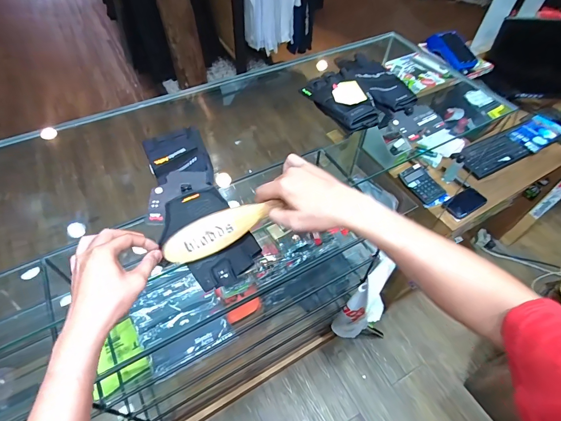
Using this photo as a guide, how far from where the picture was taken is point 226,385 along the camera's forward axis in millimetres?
1365

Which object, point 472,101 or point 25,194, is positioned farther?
point 25,194

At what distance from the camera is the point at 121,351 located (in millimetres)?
1078

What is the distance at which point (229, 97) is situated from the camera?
2116 millimetres

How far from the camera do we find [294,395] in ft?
4.575

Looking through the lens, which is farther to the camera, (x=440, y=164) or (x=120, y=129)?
(x=120, y=129)

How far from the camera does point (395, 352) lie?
60.20 inches

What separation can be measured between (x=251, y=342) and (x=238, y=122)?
1.655 m

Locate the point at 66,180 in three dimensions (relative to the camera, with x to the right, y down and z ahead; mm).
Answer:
(-1412, -200, 2160)

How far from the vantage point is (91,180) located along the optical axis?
2053mm

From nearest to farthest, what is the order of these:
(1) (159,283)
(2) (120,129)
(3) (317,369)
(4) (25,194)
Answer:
(1) (159,283), (3) (317,369), (4) (25,194), (2) (120,129)

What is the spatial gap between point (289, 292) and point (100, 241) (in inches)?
45.17

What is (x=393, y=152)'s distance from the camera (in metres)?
1.120

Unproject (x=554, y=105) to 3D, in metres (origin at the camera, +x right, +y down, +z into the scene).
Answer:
(1.131, -0.436, 1.354)

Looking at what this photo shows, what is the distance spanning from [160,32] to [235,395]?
7.621 feet

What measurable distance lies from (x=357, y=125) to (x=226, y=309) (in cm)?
72.7

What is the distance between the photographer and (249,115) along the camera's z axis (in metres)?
2.434

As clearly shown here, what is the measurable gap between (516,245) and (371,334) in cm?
102.7

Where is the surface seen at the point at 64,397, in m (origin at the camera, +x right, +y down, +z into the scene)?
(-0.203, 0.176, 0.308)

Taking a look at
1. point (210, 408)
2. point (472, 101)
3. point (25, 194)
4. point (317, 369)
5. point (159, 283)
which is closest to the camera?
point (159, 283)

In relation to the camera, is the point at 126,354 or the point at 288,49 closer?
the point at 126,354

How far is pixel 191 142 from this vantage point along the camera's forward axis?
582 millimetres

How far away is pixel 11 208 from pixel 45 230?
20.7 cm
